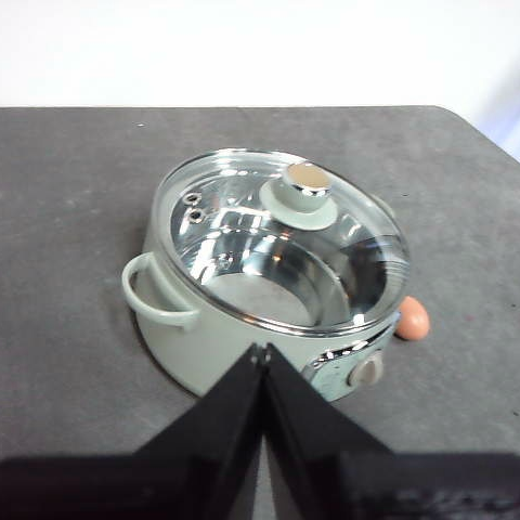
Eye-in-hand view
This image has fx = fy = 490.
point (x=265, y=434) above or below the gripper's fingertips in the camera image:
below
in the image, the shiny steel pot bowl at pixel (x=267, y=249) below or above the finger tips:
above
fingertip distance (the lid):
42.6 centimetres
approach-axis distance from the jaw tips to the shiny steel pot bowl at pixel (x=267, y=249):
40.9 centimetres
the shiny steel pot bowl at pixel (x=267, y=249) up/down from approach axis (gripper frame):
down: 11.1 centimetres
